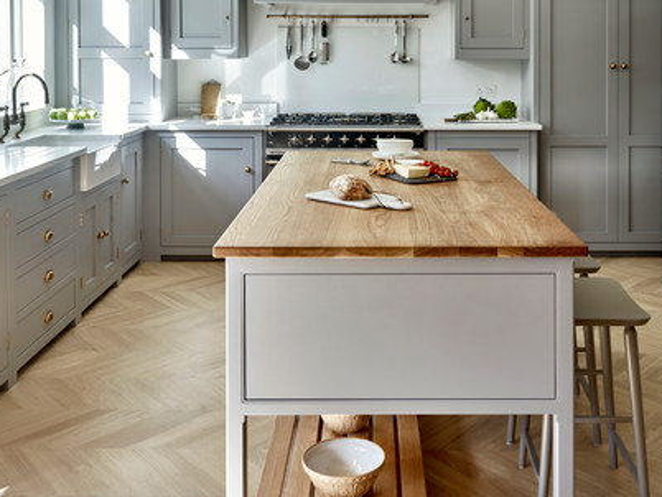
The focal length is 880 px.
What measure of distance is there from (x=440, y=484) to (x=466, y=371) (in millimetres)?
715

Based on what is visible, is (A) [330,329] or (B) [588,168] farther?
(B) [588,168]

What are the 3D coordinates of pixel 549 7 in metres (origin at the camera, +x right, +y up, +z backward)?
(1.48, 1.64, -5.82)

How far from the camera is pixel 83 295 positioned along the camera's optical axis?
4.82m

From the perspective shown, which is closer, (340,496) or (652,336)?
(340,496)

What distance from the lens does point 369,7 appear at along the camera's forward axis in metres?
6.34

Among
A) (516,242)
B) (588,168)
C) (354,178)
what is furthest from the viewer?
(588,168)

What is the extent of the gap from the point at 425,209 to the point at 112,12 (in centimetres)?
404

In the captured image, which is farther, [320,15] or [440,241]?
[320,15]

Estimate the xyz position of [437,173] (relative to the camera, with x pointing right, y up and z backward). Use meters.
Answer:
(0.41, 0.29, -3.38)

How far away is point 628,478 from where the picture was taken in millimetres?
2837

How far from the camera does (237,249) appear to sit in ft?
7.23

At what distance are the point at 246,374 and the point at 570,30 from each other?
4.37m

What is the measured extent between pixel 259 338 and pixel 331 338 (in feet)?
0.61

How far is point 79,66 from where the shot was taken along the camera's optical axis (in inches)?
240

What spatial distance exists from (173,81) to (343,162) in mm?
2963

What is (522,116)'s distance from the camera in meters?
6.24

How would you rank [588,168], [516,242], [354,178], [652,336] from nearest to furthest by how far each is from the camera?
1. [516,242]
2. [354,178]
3. [652,336]
4. [588,168]

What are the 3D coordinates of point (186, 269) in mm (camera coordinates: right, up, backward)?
(-950, -133, -5946)

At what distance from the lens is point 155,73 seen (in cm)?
607

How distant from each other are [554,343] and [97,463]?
166 centimetres

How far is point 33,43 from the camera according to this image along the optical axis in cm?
590

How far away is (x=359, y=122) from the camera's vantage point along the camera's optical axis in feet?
19.5
